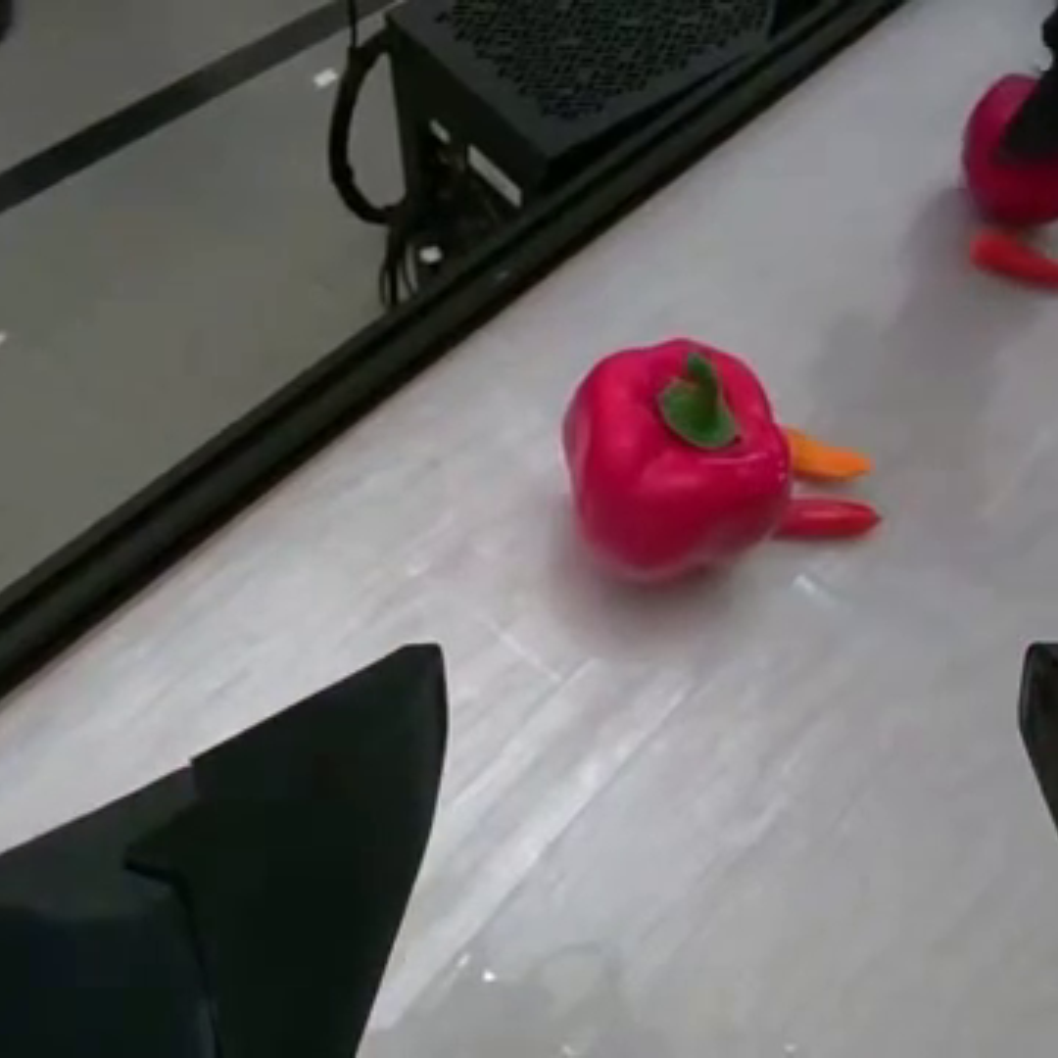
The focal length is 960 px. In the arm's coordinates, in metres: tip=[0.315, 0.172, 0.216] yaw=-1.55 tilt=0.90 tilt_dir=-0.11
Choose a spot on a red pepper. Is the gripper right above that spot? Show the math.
Red pepper: at (677, 456)
Spot straight below the gripper: (573, 955)
Offset right in the picture ~ 0.020 m
Offset up in the picture ~ 0.131 m
Picture right, in the arm's axes = (cos(yaw), sin(yaw)) = (cos(-1.55), sin(-1.55)) = (0.021, -1.000)
Picture up, in the arm's axes = (-sin(yaw), cos(yaw)) = (1.000, 0.021)
Move = offset right * picture right + offset up * picture up = 0.020 * (0.021, -1.000) + 0.131 * (1.000, 0.021) = (0.131, -0.017) m
Target = tip + move = (0.315, 0.172) + (0.131, -0.017) = (0.446, 0.155) m
Length of the move = sqrt(0.131**2 + (-0.017)**2) = 0.132 m
Lined up (within 0.02 m)? 0.132 >= 0.02, so no
